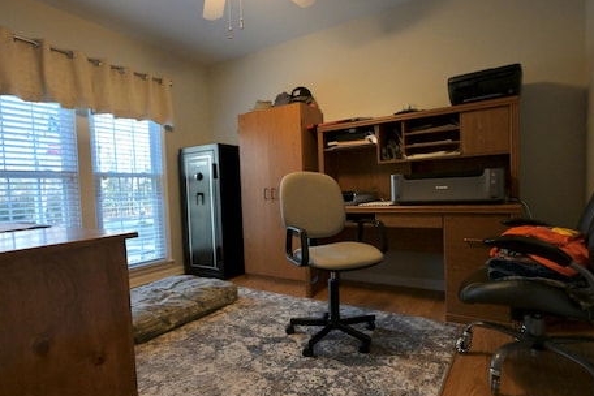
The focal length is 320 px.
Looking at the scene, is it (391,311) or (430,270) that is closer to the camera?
(391,311)

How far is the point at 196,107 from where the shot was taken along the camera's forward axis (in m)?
3.83

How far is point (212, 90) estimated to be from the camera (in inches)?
155

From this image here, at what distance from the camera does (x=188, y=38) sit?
324 centimetres

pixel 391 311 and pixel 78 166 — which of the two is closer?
pixel 391 311

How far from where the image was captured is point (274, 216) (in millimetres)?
3032

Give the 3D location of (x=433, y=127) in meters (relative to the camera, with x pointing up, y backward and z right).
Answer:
(0.53, -2.36, 1.03)

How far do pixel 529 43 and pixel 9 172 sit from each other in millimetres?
3971

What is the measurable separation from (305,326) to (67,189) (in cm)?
238

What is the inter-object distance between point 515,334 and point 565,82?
1.82 m

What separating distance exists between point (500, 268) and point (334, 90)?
7.38 ft

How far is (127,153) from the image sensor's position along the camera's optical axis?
10.6ft

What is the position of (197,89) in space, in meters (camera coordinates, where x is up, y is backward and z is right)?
(1.29, -3.84, -1.17)

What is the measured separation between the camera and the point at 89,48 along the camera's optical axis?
9.41 ft

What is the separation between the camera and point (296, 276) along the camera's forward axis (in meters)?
2.91

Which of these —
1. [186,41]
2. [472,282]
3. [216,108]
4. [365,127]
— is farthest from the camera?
[216,108]

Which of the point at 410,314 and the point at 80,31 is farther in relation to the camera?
the point at 80,31

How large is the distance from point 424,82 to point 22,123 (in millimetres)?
3209

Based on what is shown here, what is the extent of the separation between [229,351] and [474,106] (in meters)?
2.22

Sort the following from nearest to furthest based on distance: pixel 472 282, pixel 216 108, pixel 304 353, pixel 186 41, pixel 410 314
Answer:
pixel 472 282 → pixel 304 353 → pixel 410 314 → pixel 186 41 → pixel 216 108

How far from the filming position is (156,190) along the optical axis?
3491 mm

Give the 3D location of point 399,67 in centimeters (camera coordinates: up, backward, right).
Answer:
(114, -275, 90)

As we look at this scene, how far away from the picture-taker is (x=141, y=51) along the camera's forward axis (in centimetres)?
326
